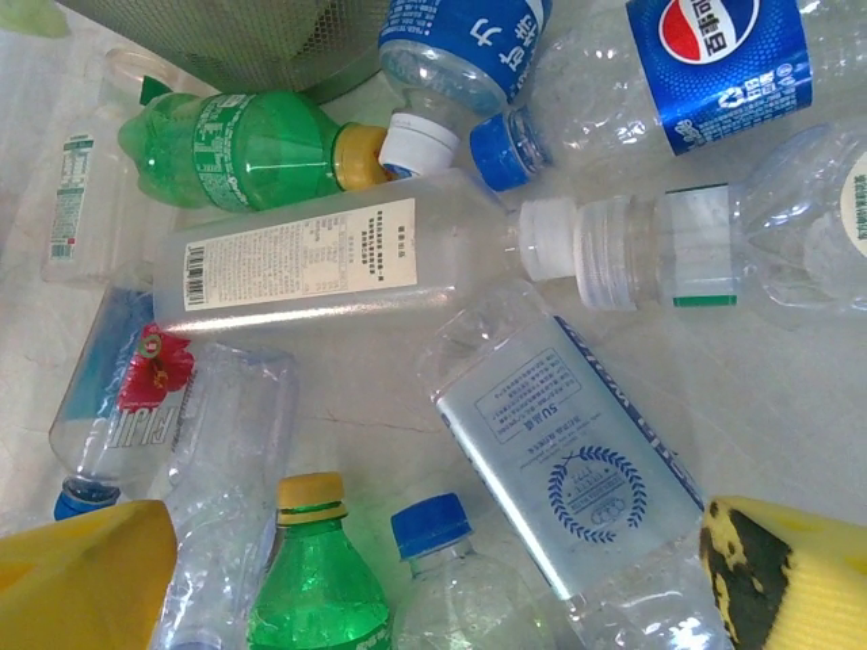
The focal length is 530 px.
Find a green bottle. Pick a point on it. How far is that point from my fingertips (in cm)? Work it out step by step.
Where the fingertips would meet: at (435, 527), depth ≈ 9.3 cm
Green bottle: at (230, 152), depth ≈ 24.6 cm
Ahead = object depth - fingertip depth = 24.6 - 9.3 = 15.3 cm
Right of the fingertips ≈ -9.3 cm
Down from the fingertips ≈ -11.6 cm
Straight-line distance = √(ahead² + right² + down²) = √(15.3² + (-9.3)² + (-11.6)²) = 21.3 cm
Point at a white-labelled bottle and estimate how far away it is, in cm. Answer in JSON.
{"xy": [103, 224], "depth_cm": 29.8}
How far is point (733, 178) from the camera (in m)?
0.206
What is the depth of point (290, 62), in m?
0.253
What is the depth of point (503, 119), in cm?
21.4
